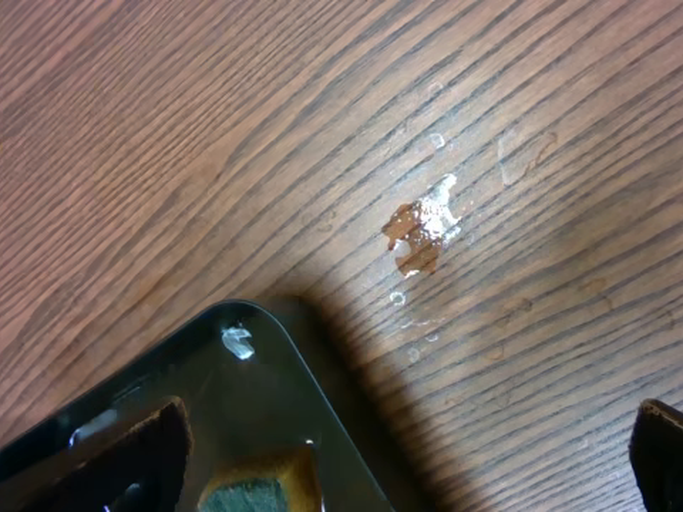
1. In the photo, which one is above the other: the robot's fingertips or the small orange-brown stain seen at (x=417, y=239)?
The small orange-brown stain seen at (x=417, y=239)
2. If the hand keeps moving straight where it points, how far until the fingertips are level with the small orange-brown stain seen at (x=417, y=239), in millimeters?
Roughly 117 millimeters
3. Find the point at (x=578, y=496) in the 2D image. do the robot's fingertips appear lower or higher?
Higher
